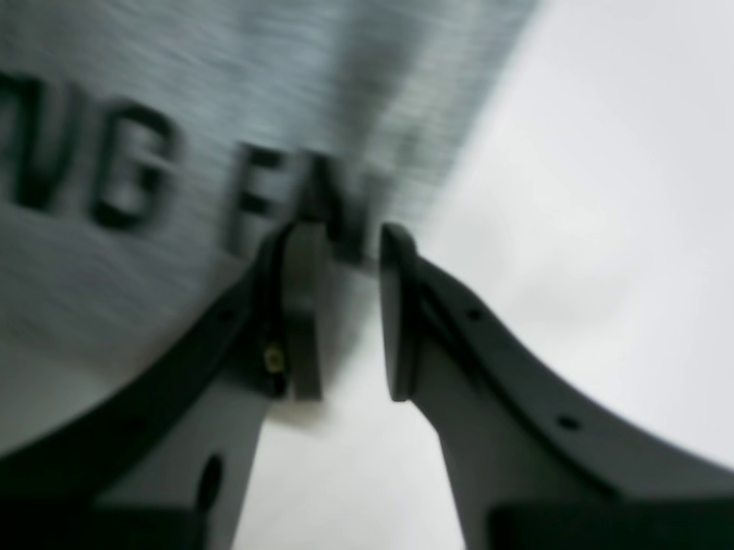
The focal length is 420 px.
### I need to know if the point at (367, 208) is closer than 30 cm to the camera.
yes

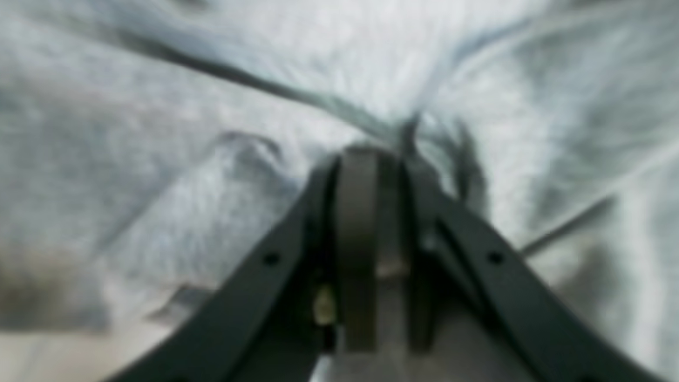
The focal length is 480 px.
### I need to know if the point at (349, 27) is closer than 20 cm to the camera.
yes

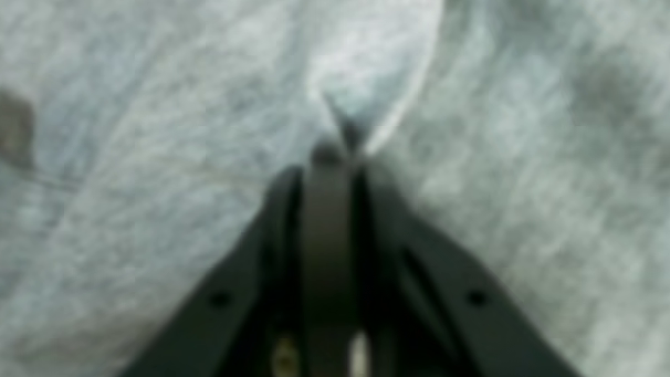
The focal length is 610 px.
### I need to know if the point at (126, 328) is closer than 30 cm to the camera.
yes

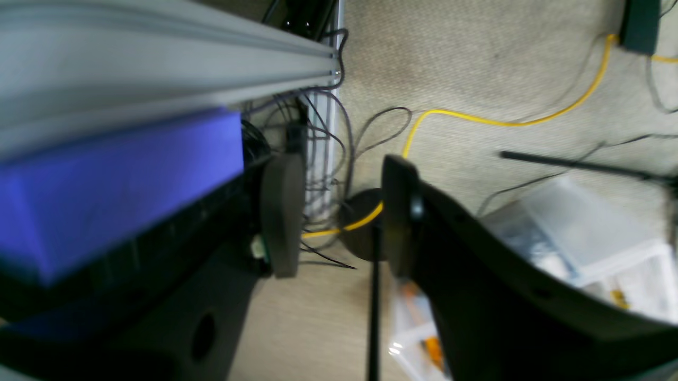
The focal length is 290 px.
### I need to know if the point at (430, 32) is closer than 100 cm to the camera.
yes

